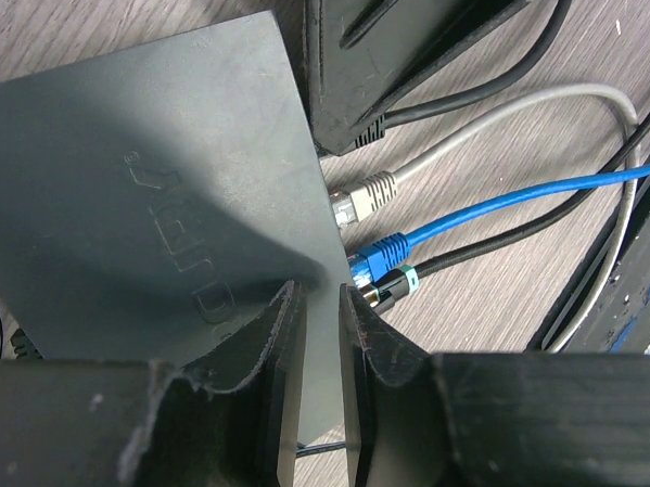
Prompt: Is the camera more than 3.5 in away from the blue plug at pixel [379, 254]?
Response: yes

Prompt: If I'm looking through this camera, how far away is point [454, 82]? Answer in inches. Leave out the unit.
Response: 7.5

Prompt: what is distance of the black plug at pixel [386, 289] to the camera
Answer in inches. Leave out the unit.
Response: 6.7

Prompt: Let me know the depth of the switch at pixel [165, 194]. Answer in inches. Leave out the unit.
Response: 4.8

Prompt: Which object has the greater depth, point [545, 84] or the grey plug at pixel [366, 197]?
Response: point [545, 84]

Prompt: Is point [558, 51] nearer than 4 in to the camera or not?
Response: no

